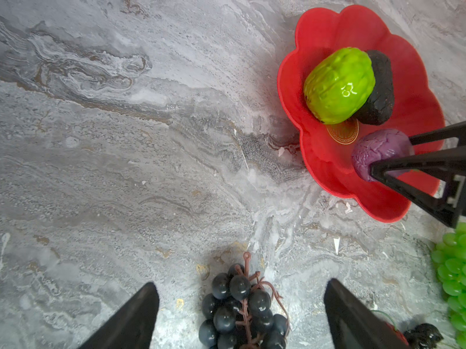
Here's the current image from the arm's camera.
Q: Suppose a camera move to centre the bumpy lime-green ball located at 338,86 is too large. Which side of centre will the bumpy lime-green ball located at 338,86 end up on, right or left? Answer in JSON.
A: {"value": "left"}
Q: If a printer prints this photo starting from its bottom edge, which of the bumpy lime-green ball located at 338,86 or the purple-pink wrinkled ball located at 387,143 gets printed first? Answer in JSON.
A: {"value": "the purple-pink wrinkled ball"}
